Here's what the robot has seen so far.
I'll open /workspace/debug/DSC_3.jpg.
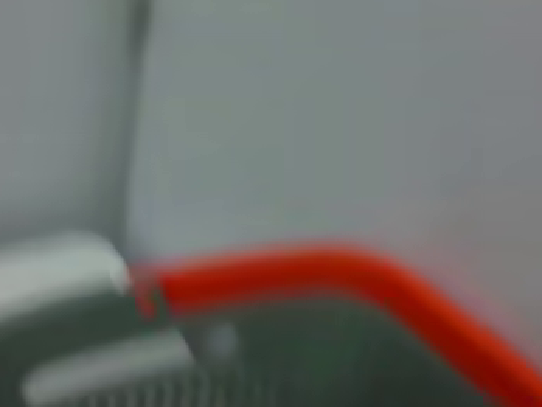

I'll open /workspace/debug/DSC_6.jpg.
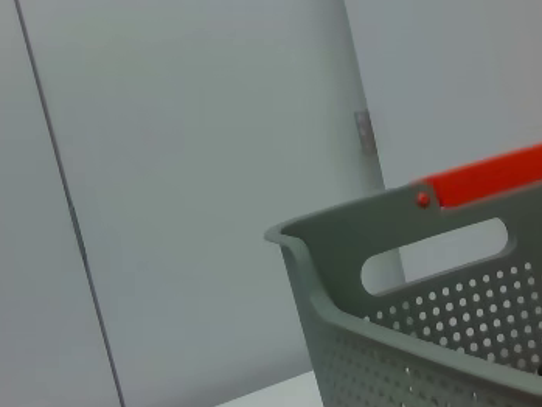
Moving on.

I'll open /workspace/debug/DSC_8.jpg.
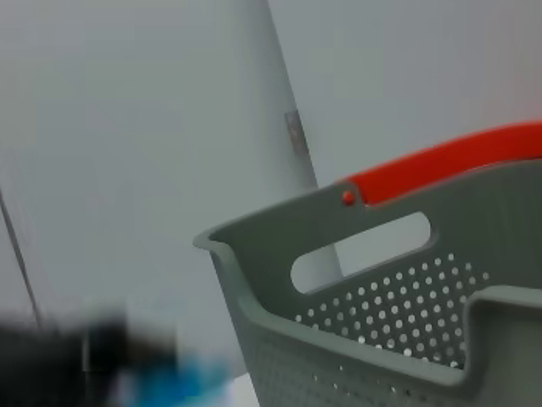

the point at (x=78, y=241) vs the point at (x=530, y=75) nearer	the point at (x=530, y=75)
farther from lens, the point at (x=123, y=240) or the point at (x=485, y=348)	the point at (x=123, y=240)
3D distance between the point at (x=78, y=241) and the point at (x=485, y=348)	586 mm
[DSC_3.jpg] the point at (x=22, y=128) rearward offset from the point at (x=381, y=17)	214 mm
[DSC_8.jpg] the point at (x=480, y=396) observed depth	353 mm
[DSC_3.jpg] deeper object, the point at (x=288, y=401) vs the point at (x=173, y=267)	the point at (x=288, y=401)
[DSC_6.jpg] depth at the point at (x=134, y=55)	850 mm
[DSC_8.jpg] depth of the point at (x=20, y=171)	839 mm
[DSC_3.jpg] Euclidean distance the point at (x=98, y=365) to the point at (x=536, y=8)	270 mm
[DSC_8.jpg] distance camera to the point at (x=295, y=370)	487 mm
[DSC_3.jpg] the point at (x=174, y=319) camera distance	446 mm
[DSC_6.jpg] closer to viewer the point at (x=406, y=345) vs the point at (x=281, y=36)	the point at (x=406, y=345)
